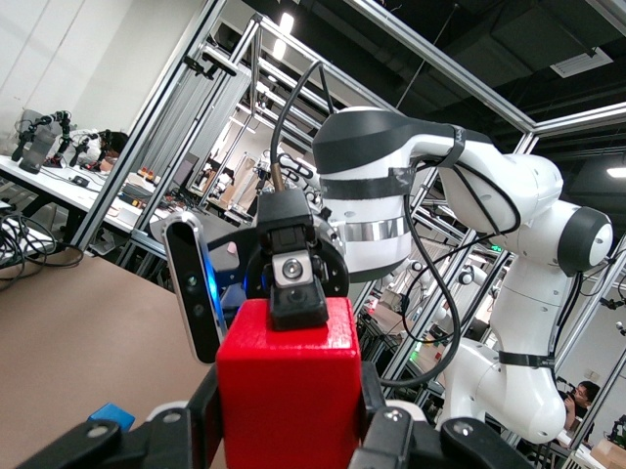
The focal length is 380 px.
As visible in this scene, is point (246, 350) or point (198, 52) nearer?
point (246, 350)

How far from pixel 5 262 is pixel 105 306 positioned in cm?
24.4

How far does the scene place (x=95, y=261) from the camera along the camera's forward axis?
47.81 inches

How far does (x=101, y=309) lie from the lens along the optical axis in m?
0.946

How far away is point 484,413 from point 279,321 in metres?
0.750

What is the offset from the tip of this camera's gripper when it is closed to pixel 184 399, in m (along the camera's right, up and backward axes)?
(-0.262, -0.271, -0.617)

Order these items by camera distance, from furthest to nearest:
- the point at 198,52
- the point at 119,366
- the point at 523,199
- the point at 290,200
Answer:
the point at 198,52 > the point at 119,366 > the point at 523,199 > the point at 290,200

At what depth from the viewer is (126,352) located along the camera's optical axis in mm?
830

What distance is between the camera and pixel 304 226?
0.170 metres

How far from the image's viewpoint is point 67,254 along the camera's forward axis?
1134 millimetres

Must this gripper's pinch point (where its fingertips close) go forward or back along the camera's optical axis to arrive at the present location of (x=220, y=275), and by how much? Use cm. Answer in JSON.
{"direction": "forward", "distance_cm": 7.8}

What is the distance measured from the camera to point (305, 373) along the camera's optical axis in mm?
128

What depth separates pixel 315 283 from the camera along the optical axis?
15.9cm

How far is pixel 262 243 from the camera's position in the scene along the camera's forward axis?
17.1 centimetres

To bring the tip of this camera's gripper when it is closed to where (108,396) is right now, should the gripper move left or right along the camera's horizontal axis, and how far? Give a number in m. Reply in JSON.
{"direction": "left", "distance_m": 0.361}

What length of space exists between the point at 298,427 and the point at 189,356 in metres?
0.924

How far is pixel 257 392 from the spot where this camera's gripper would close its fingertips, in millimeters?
37

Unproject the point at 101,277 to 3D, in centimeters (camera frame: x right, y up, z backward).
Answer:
(-64.5, -11.5, -113.0)

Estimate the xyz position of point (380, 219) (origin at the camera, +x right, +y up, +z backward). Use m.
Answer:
(0.065, 0.020, -0.387)

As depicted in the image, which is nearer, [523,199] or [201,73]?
[523,199]

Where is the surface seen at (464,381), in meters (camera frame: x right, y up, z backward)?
(0.296, -0.286, -0.752)

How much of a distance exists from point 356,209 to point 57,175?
2.225m

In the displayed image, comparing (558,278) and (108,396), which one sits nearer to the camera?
(558,278)

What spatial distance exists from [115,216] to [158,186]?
31.6cm

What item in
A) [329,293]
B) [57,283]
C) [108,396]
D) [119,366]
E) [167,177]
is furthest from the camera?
[167,177]

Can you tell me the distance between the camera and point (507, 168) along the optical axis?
499mm

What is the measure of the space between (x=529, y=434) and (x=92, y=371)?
2.550 feet
